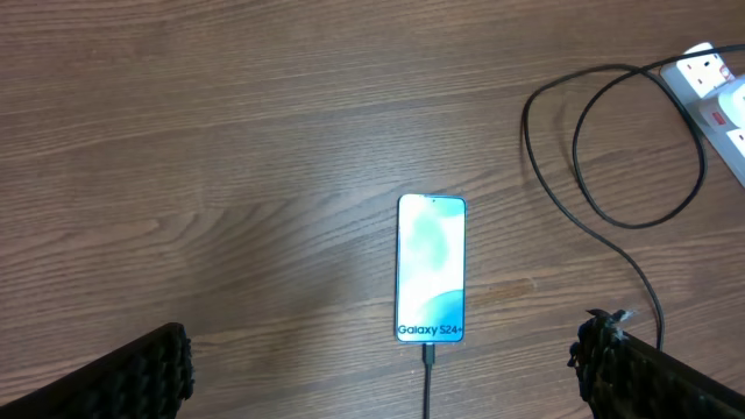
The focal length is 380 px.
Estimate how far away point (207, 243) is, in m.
0.389
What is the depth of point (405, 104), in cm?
43.1
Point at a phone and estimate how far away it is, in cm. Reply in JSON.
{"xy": [431, 275], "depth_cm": 41.1}
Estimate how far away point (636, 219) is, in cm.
46.0
